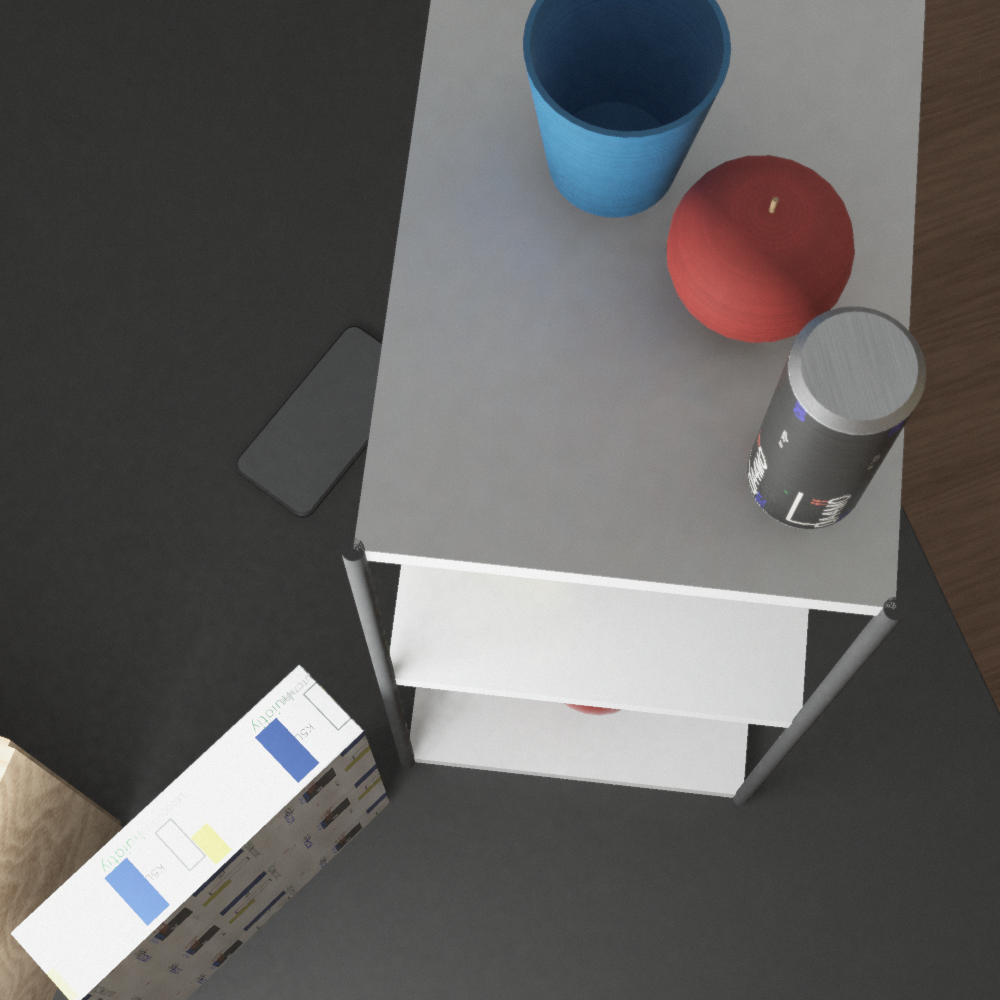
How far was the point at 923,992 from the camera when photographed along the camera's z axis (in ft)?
4.298

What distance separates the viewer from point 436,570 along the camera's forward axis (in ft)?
3.641

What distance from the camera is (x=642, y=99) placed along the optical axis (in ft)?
2.925

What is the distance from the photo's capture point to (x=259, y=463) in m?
1.419

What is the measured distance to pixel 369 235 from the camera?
4.877ft

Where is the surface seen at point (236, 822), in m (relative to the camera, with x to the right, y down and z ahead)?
(-0.150, 0.184, 1.066)

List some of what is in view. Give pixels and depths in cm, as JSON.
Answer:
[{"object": "can", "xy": [834, 415], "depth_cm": 71.3}, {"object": "cup", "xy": [622, 90], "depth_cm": 89.1}]

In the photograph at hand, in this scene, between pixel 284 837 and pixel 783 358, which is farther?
pixel 284 837

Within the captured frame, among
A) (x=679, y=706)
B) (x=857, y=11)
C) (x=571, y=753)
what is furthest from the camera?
(x=571, y=753)

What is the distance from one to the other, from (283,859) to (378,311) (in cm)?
46.8

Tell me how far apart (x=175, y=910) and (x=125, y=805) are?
0.308 m

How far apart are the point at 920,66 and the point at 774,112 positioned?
0.251 feet

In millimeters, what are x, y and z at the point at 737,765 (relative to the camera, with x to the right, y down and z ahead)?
(171, 191, 1343)

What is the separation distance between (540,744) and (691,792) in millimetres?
115

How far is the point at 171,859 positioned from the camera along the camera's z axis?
41.70 inches

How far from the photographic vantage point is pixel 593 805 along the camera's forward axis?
4.427 ft

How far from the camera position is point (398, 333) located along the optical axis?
34.13 inches
